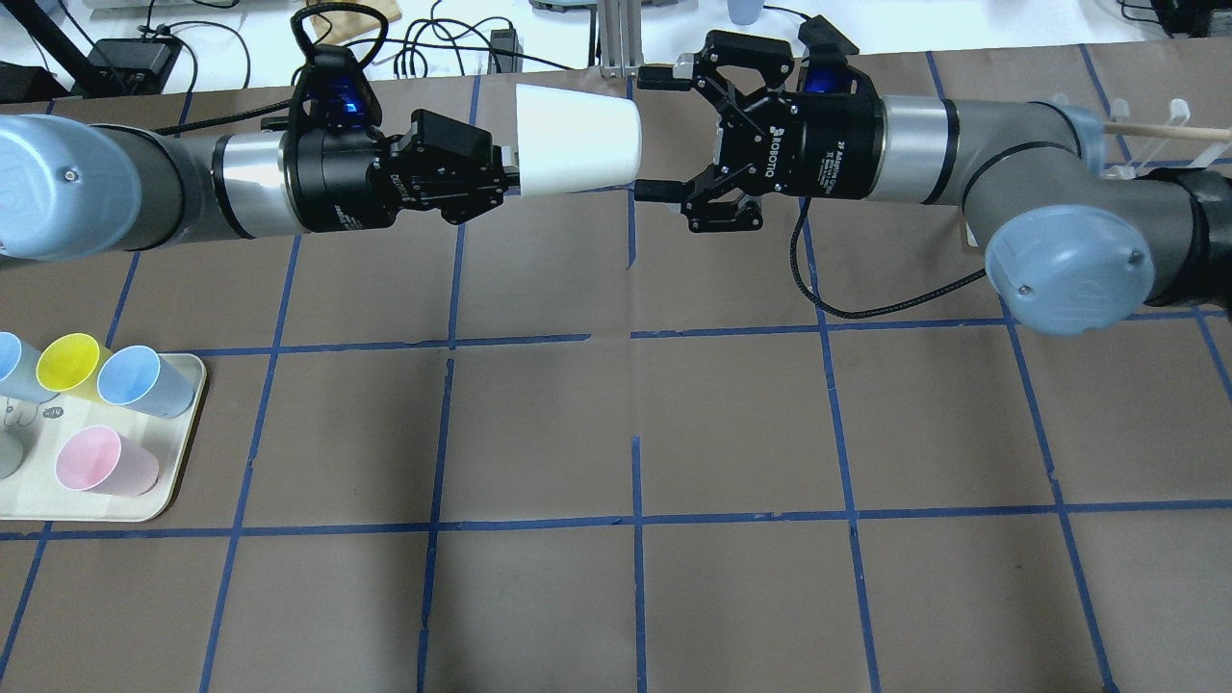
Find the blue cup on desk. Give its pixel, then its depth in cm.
(743, 12), 118.8 cm
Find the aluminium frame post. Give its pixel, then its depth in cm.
(620, 20), 97.0 cm
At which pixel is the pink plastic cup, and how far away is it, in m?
(97, 459), 0.813 m
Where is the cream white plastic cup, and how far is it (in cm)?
(13, 441), 85.5 cm
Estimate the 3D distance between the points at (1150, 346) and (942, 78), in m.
0.487
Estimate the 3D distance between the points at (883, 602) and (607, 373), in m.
0.410
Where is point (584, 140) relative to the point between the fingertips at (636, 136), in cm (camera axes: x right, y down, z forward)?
-3.6, 1.9, -5.3
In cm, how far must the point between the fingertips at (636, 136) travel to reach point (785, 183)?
11.6
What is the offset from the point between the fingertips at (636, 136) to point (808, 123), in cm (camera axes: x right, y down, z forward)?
11.7, 0.5, -4.3
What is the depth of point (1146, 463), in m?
0.781
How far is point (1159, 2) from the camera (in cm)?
113.7
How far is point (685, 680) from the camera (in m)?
0.709
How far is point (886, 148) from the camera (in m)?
0.466
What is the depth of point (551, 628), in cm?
74.1
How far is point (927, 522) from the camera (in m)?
0.769
